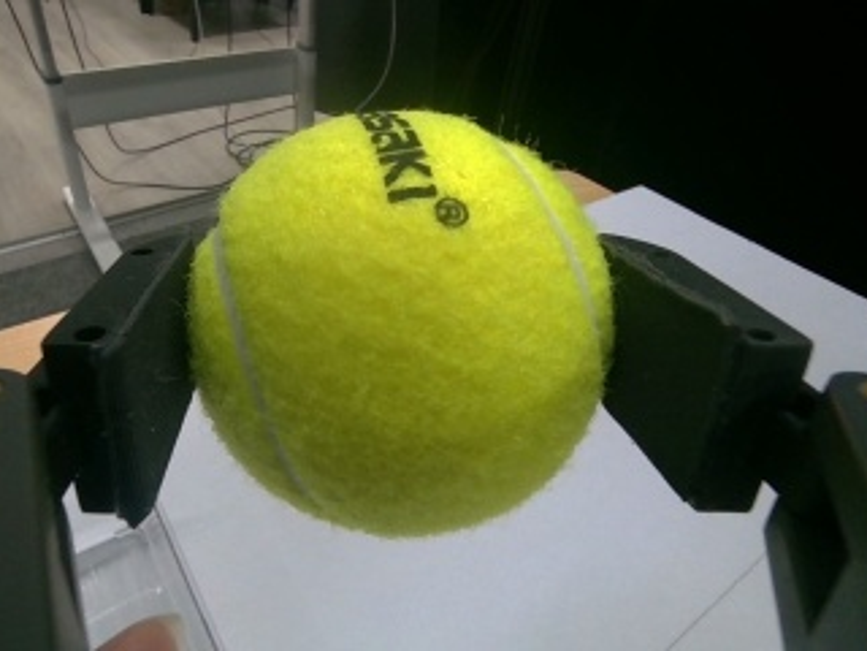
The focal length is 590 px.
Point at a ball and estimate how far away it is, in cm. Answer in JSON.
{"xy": [399, 321], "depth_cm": 7.9}
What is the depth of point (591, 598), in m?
0.28
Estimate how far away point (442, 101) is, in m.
1.78
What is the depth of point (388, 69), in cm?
186.0
